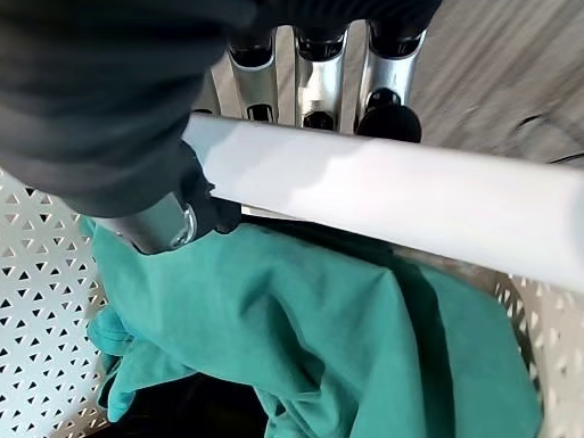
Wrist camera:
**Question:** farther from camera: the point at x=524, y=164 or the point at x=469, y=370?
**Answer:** The point at x=469, y=370

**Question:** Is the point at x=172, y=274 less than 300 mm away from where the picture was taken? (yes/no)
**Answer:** Yes

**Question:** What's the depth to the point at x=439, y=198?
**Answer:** About 79 mm

